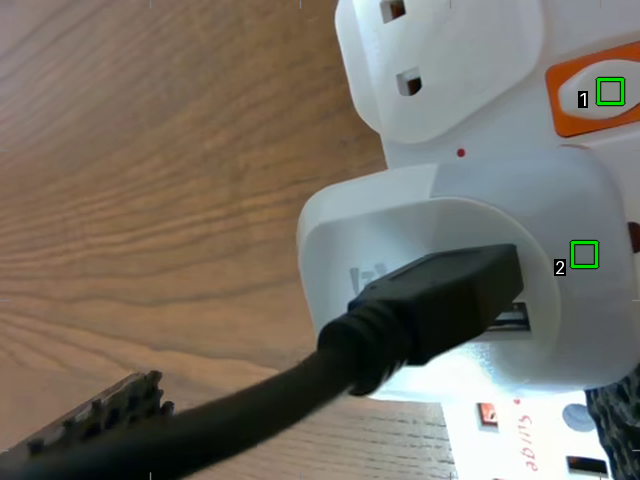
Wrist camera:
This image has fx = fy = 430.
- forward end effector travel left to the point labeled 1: 0.021 m
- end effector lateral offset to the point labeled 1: 0.051 m to the right
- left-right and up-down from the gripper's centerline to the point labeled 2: 0.035 m to the right, 0.041 m up
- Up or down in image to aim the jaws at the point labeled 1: Up
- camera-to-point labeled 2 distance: 0.067 m
